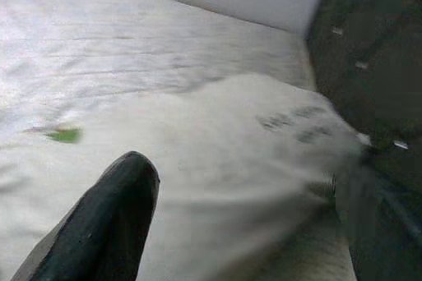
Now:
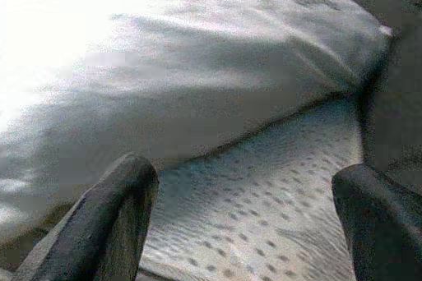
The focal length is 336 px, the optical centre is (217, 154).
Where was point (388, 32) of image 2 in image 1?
[367, 141]
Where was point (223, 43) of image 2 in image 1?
[254, 208]
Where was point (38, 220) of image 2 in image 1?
out of view
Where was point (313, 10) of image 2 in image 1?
[313, 143]
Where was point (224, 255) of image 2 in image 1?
out of view
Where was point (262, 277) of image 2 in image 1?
out of view
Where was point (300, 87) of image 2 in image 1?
[308, 215]
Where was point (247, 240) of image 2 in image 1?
out of view
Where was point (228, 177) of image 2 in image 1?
out of view
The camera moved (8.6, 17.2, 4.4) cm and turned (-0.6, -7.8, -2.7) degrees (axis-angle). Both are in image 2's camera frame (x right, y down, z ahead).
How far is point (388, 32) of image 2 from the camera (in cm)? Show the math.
In image 1: (367, 141)
Lens distortion: small
Corrected for the turn = (367, 141) rotated by (0.6, 7.8, 2.7) degrees = (426, 145)
Parallax in y = 145 - 32 = 113 px
Pixels from centre = 145 - 154 = -9 px
Depth = (focal length · move down - pixels from centre · move ahead) / parallax = (336 · 17.2 - (-9) · 4.4) / 113 = (5779.2 - (-39.6)) / 113 = 5818.8 / 113 = 51.5 cm
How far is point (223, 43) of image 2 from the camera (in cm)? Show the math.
In image 1: (254, 208)
Lens distortion: small
Corrected for the turn = (254, 208) rotated by (0.6, 7.8, 2.7) degrees = (299, 208)
Parallax in y = 208 - 43 = 165 px
Pixels from centre = 208 - 154 = 54 px
Depth = (focal length · move down - pixels from centre · move ahead) / parallax = (336 · 17.2 - 54 · 4.4) / 165 = (5779.2 - 237.6) / 165 = 5541.6 / 165 = 33.6 cm
